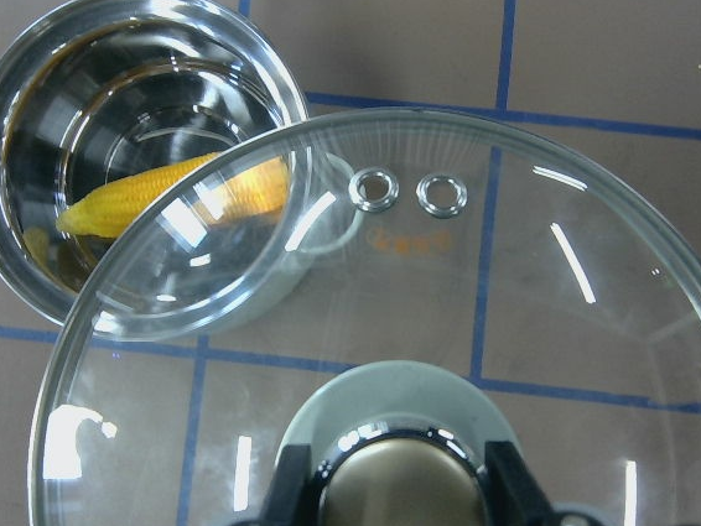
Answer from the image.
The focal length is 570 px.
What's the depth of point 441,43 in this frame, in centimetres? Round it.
51 cm from the camera.
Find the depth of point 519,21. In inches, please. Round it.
About 20 in.
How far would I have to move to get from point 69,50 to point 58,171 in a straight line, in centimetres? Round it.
Somewhere around 9 cm.
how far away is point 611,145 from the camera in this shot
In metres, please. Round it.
I'd estimate 0.50 m.
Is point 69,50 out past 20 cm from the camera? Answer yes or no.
yes
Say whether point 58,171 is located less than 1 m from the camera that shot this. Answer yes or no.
yes
